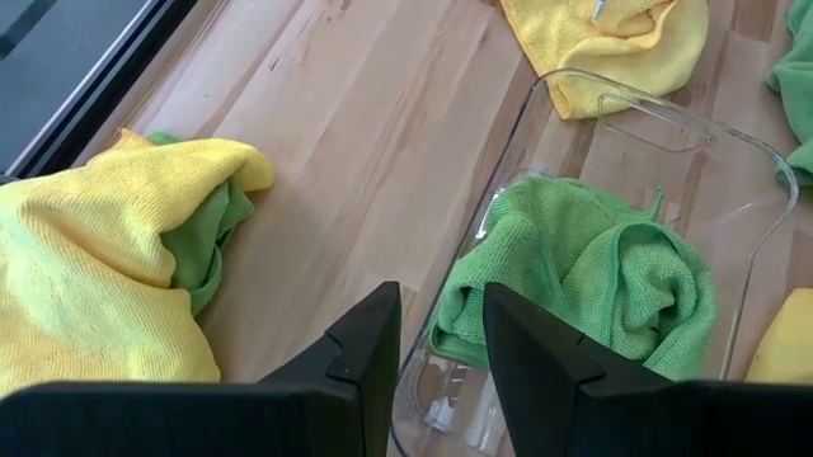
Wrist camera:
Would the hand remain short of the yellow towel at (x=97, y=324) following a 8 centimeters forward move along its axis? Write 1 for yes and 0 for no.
1
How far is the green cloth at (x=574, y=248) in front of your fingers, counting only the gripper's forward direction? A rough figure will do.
0.15 meters in the pointing direction.
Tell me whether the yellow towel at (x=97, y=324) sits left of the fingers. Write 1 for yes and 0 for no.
1
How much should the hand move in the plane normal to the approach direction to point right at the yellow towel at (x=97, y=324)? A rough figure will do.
Go 0.20 meters to the left and 0.08 meters down.
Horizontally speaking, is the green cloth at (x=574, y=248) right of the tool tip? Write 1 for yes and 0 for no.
1
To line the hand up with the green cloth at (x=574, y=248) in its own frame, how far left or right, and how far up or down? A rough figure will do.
To center the green cloth at (x=574, y=248) on the tool axis, the gripper moves 0.10 meters to the right and 0.05 meters down.
